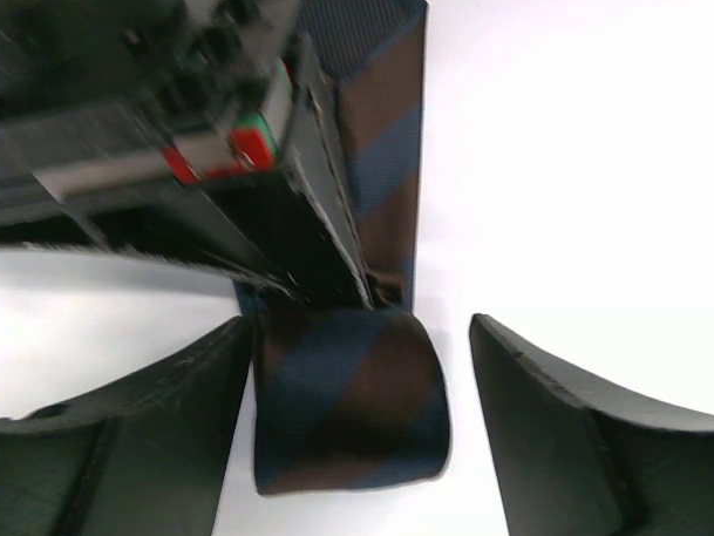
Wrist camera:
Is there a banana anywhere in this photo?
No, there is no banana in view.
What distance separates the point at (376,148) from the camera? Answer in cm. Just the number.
15.6
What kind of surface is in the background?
A plain white surface.
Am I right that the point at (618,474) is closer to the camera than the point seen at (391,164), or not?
Yes
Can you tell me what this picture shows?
A strip of brown and dark blue diagonally striped fabric, apparently a necktie, lies on a white surface with its near end between two dark gripper fingers, while a blurry black object with red, white and green parts covers some of it at the upper left.
